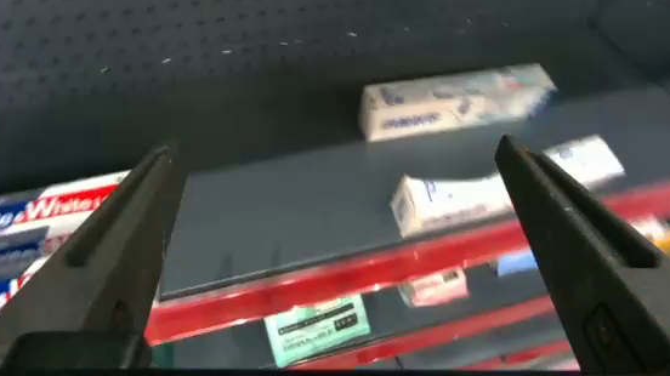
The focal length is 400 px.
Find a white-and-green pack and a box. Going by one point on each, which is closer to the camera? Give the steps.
White-and-green pack: at (312, 328), depth ≈ 67.2 cm
Box: at (418, 107), depth ≈ 43.5 cm
Comparison: 43.5 < 67.2
Answer: box
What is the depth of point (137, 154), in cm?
44.9
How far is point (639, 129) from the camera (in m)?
0.48
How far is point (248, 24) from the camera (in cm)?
48.9
